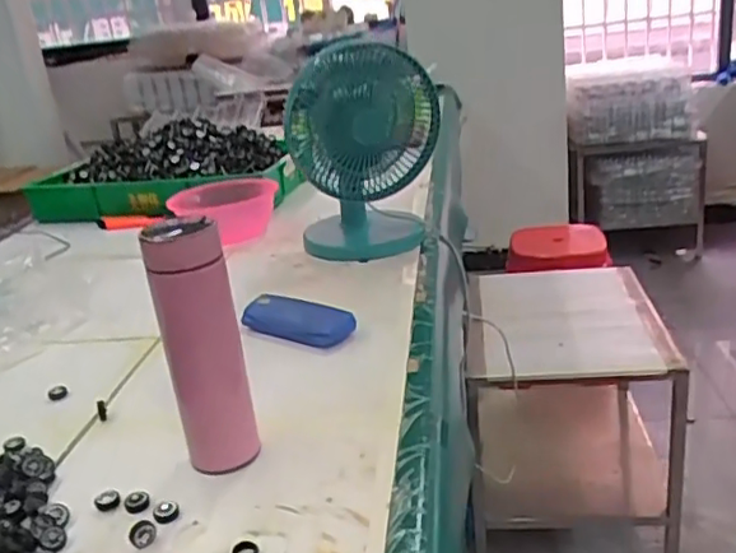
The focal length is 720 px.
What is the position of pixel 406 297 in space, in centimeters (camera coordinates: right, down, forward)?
(5.7, 3.1, 105.3)

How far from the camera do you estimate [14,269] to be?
41.24 inches

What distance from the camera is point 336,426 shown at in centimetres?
66.9

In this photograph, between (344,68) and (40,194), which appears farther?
(40,194)

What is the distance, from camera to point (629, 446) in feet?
5.660

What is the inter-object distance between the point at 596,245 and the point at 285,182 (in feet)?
3.348

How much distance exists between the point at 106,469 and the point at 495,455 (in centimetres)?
147.4

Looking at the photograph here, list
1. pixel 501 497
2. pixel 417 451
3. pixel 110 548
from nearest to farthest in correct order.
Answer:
pixel 110 548 → pixel 417 451 → pixel 501 497

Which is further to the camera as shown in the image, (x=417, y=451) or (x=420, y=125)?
(x=420, y=125)

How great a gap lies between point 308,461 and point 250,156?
995 mm

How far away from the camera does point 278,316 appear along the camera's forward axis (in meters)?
0.874

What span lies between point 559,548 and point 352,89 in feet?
3.445

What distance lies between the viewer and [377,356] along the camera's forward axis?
818mm

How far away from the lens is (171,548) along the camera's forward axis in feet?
1.809

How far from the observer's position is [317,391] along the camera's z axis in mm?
721

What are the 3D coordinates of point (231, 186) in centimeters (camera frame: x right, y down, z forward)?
(-24.9, -16.4, 131.7)

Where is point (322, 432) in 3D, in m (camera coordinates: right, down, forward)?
(-0.041, 0.142, 0.660)

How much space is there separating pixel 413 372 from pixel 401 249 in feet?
1.268

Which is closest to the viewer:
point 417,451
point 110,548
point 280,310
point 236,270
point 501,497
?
point 110,548

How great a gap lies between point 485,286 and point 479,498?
46.4 cm

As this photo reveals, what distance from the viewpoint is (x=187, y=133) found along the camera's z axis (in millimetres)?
1568

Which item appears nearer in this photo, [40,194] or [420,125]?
[420,125]

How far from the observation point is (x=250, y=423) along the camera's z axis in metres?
0.650
